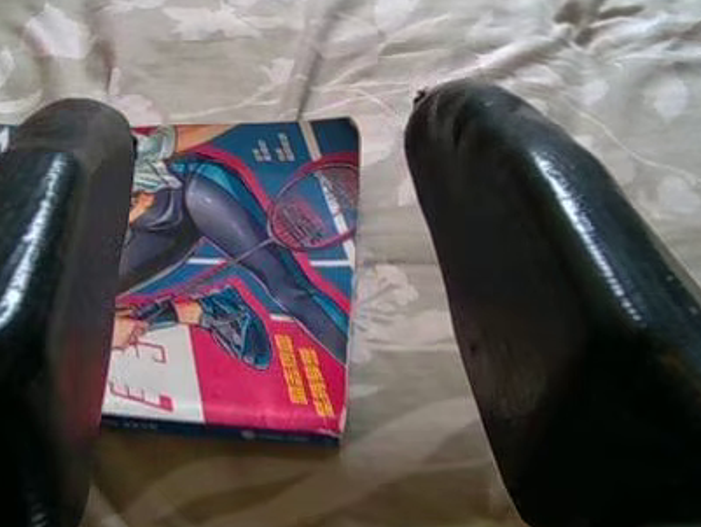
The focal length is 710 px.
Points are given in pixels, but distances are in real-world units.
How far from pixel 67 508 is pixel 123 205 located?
3.6 centimetres

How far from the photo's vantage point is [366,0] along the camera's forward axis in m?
0.413

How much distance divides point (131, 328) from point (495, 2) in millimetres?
283

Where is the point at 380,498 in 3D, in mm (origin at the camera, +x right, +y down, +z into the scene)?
(10, 86, 264)

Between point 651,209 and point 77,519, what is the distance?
300mm

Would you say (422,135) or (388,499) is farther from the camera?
(388,499)

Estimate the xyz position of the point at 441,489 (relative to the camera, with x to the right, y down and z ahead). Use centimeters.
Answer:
(3.2, 8.2, 26.4)

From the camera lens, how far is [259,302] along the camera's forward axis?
27.9cm

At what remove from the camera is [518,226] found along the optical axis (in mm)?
69

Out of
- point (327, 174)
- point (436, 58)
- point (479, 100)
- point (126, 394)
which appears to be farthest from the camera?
point (436, 58)

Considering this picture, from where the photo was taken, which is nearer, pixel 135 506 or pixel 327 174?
pixel 135 506

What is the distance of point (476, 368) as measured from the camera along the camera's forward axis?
0.284 ft

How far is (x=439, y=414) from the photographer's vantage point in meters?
0.269

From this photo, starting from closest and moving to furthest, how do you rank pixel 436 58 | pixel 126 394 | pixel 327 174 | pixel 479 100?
pixel 479 100, pixel 126 394, pixel 327 174, pixel 436 58

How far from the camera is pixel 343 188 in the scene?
307mm

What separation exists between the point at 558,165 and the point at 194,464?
223 mm

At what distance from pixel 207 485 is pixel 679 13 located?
35.3 centimetres

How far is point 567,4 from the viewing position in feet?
1.346

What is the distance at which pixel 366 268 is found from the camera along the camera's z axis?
0.299 m

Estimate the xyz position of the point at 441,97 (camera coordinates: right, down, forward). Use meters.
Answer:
(0.011, -0.021, 0.090)

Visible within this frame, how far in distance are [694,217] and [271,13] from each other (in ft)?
0.816

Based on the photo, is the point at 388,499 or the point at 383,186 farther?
the point at 383,186

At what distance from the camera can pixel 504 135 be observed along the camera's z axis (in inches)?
2.94
